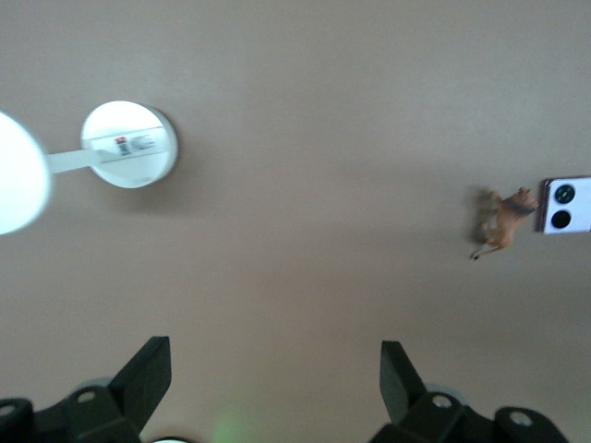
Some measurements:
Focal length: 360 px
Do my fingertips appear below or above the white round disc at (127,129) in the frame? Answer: below
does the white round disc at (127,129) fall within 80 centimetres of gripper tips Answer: yes
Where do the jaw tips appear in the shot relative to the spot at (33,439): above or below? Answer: above
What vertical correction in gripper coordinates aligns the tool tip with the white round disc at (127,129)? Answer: up 16.4 centimetres
